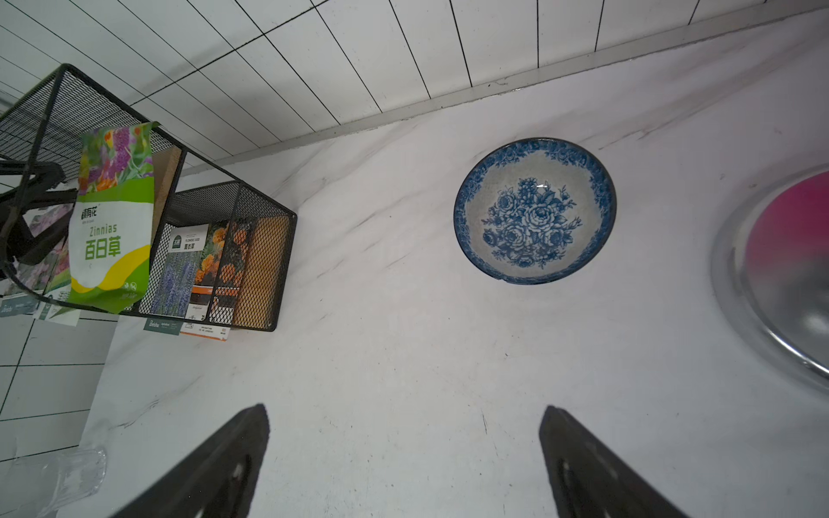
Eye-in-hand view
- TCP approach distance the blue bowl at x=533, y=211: 21cm
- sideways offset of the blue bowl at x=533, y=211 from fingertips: 12cm right
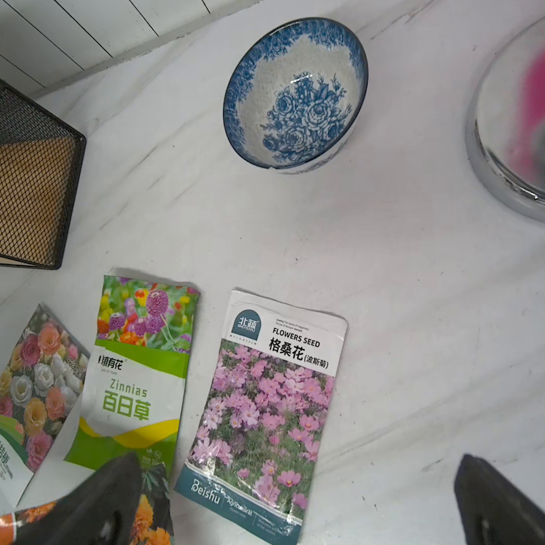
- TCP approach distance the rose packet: 23cm
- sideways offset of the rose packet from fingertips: 31cm left
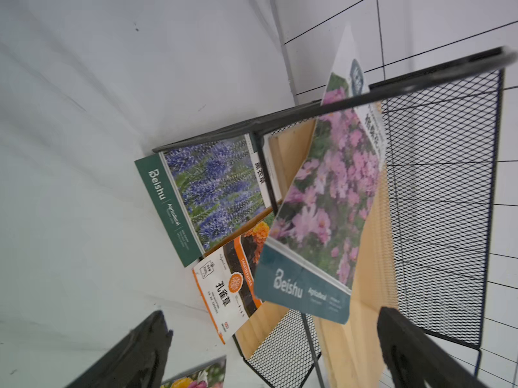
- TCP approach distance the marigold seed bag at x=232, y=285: 15cm
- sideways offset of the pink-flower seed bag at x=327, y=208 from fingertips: 4cm right
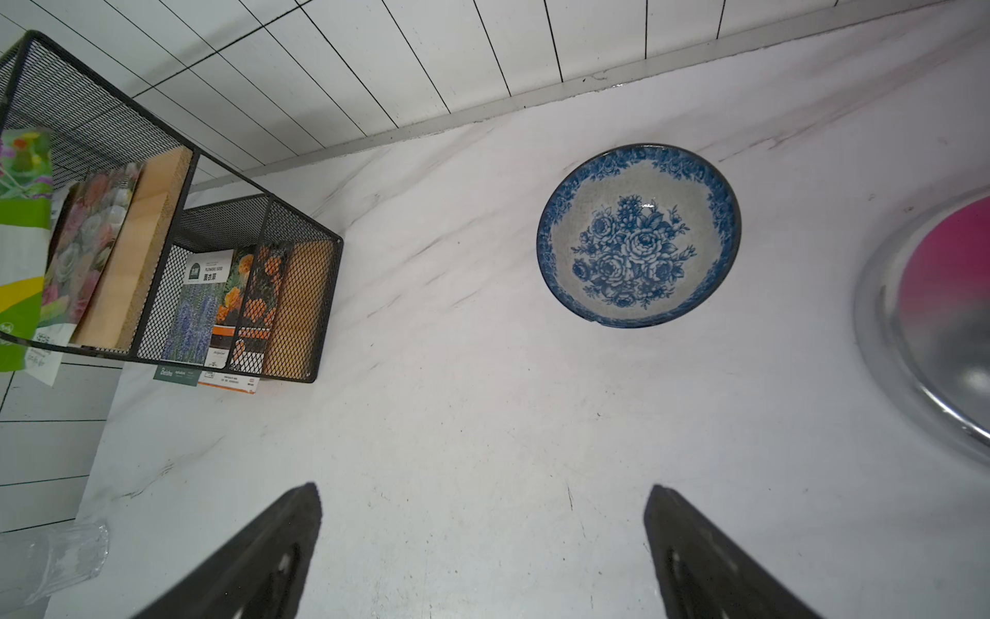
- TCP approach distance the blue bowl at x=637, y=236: 20cm
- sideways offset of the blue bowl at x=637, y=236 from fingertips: 11cm right
